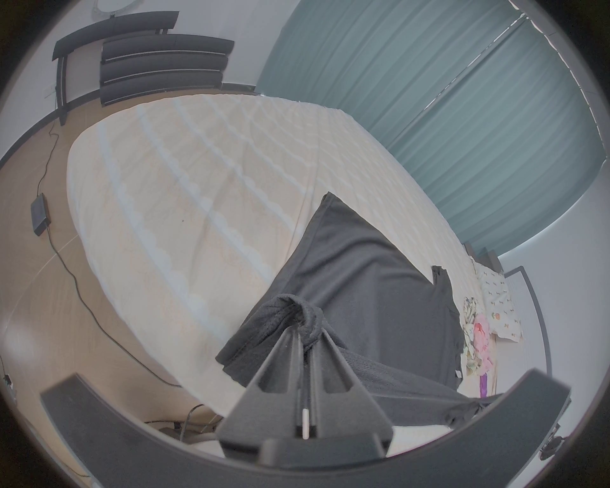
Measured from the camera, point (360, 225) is 0.302 m away.
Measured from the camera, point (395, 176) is 0.711 m away.
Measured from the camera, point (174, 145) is 0.189 m away.
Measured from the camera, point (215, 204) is 0.186 m away.
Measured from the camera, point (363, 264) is 0.259 m away.
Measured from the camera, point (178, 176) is 0.174 m away.
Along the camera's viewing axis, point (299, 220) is 0.242 m out.
